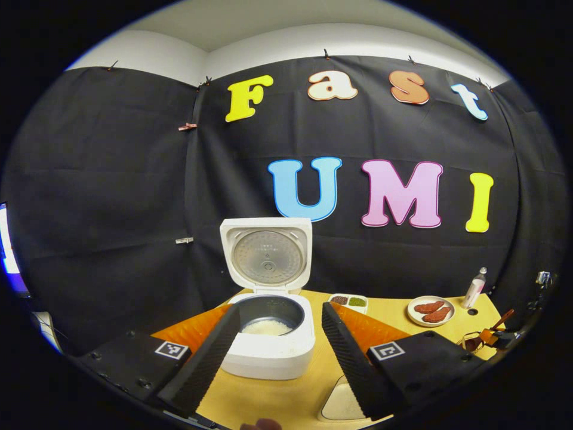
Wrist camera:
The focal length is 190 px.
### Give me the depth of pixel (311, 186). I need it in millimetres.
791 mm

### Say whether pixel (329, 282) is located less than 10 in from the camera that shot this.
No

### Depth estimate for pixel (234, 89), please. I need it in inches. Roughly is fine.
33 in

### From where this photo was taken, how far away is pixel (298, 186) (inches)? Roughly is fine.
32 in

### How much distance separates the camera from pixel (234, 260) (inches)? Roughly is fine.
20 in

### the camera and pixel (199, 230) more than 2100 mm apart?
No

